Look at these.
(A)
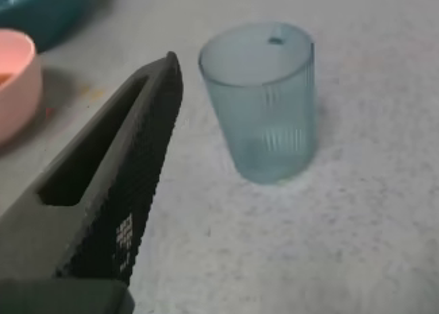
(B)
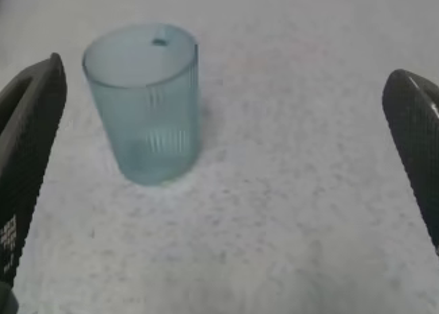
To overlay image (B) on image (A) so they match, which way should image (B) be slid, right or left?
right

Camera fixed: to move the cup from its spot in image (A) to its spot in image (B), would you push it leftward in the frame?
yes

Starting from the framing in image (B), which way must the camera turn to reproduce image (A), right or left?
left

